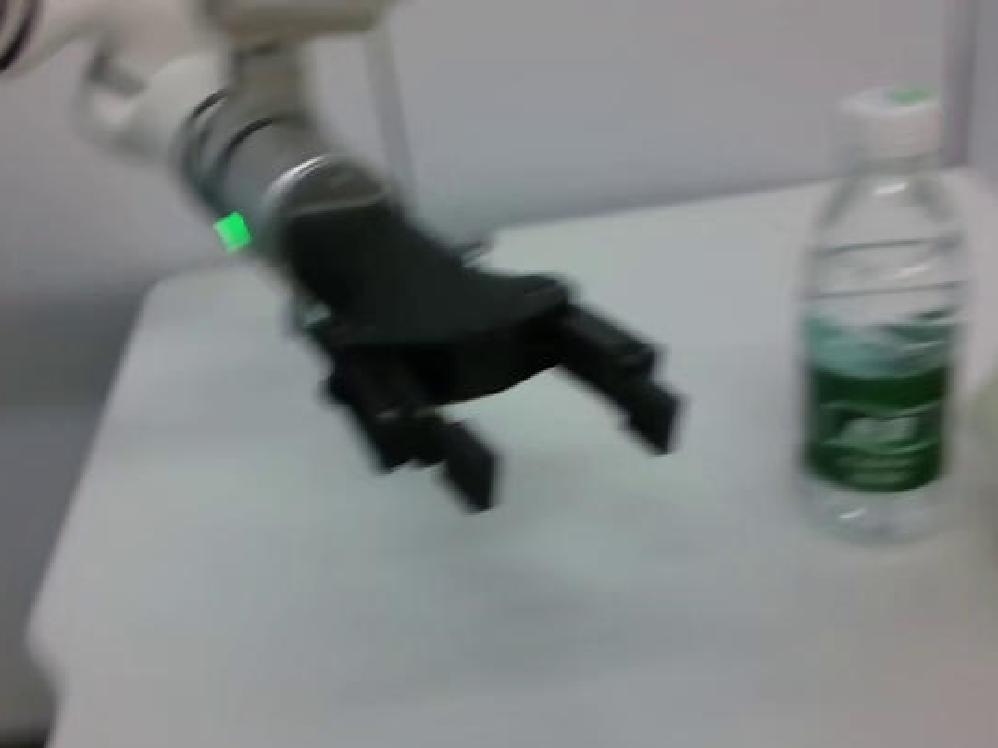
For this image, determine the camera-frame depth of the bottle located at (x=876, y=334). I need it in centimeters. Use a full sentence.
In this image, the depth of the bottle located at (x=876, y=334) is roughly 41.5 centimeters.
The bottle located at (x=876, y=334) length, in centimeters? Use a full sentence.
The span of the bottle located at (x=876, y=334) along its longest direction is 17.4 centimeters.
